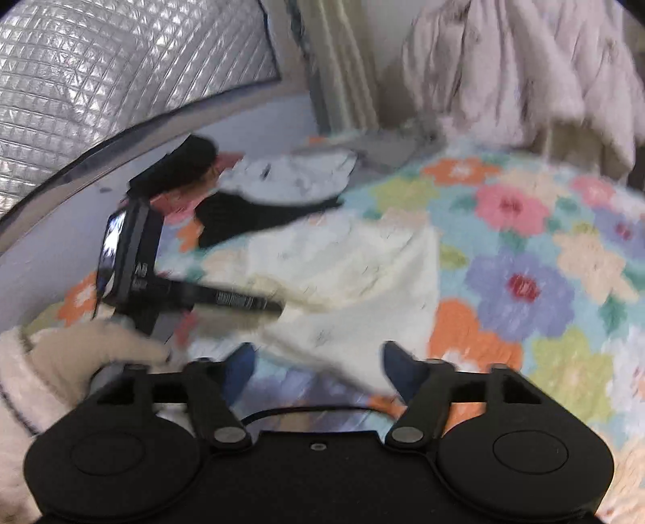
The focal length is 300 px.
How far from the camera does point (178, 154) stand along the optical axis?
0.819 m

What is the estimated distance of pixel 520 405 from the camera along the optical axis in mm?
57

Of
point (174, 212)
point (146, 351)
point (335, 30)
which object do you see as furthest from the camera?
point (335, 30)

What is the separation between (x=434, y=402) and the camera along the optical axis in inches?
2.66

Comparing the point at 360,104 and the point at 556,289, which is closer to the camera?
the point at 556,289

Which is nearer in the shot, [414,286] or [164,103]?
[414,286]

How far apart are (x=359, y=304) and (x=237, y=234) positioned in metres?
0.311

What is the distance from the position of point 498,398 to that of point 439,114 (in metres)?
1.047

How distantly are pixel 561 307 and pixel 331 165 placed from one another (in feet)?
1.712

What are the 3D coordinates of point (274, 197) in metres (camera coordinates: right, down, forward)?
(-0.100, -0.135, 0.613)

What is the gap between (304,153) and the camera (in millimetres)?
770

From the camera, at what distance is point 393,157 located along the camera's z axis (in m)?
0.672

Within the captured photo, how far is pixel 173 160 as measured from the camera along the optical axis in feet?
2.546

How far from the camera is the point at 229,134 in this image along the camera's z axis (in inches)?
44.66

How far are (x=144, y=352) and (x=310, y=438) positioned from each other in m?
0.204

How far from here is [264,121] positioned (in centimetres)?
122.5

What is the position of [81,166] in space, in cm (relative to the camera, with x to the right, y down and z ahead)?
(-82.2, -34.7, 75.0)

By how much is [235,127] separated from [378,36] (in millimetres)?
871

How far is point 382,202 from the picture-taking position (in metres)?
0.561

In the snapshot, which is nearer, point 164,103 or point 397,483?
point 397,483

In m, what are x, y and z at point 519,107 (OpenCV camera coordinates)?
(0.547, -0.437, 0.623)

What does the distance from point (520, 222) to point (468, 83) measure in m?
0.528

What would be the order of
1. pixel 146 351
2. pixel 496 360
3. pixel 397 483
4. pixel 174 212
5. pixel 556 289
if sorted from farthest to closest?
pixel 174 212
pixel 556 289
pixel 496 360
pixel 146 351
pixel 397 483
